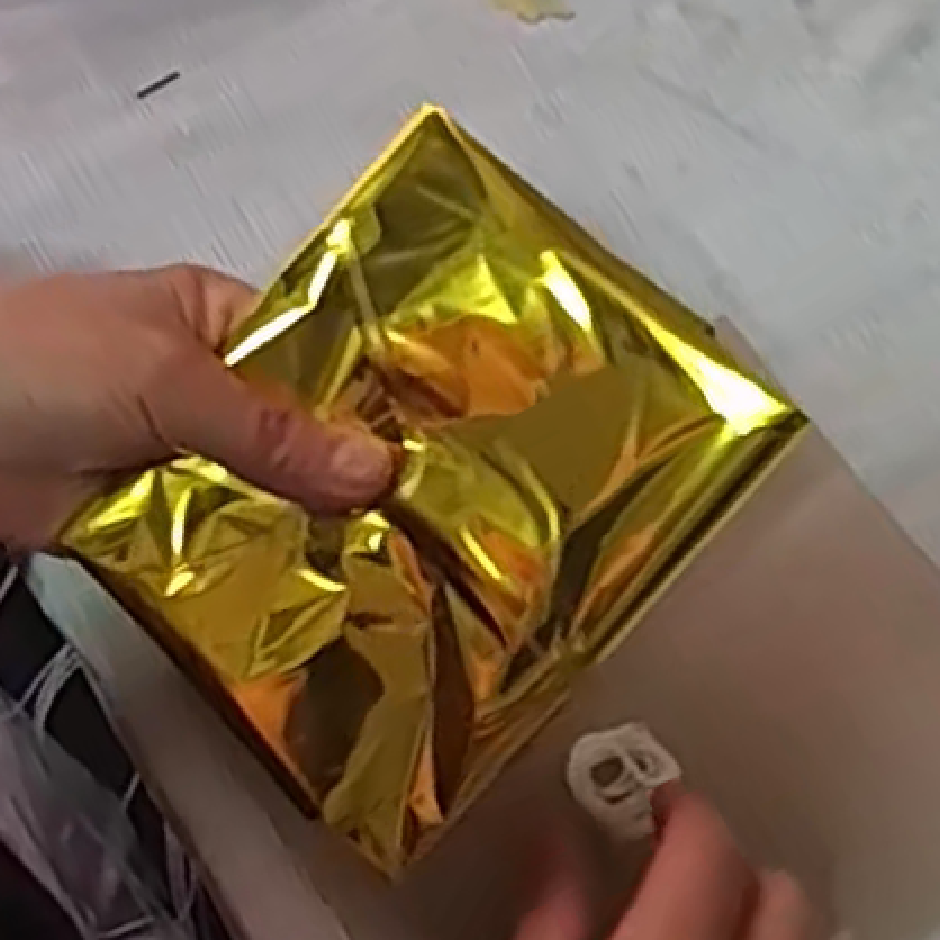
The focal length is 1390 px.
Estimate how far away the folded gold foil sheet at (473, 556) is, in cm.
31.5
